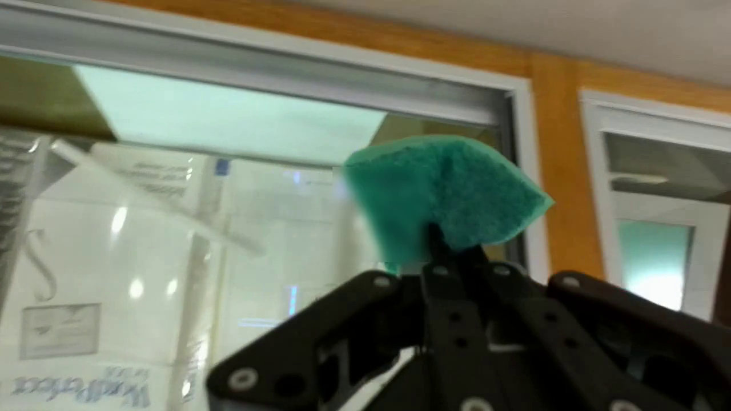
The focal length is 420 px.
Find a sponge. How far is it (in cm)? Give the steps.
Pixel: (451, 188)
Edges: (363, 212), (524, 173)
Span in the image = sqrt((524 - 363)**2 + (212 - 173)**2) = 166 px
True span ~ 6.0 cm
Depth = focal length * true span / span in the image = 420 * 6.0 / 166 = 15.2 cm
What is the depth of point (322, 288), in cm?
39.8
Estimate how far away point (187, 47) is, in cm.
26.6
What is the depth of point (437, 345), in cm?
8.8
